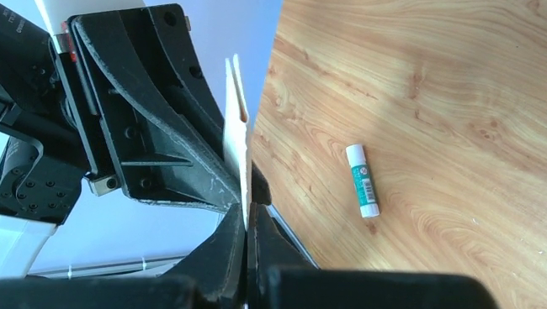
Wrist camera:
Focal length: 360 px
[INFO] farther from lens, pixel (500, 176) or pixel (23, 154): pixel (500, 176)
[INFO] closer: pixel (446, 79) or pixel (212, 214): pixel (446, 79)
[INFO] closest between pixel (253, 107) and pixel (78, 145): pixel (78, 145)
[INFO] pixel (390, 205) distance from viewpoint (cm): 41.1
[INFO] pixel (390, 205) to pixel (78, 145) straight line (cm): 32.1
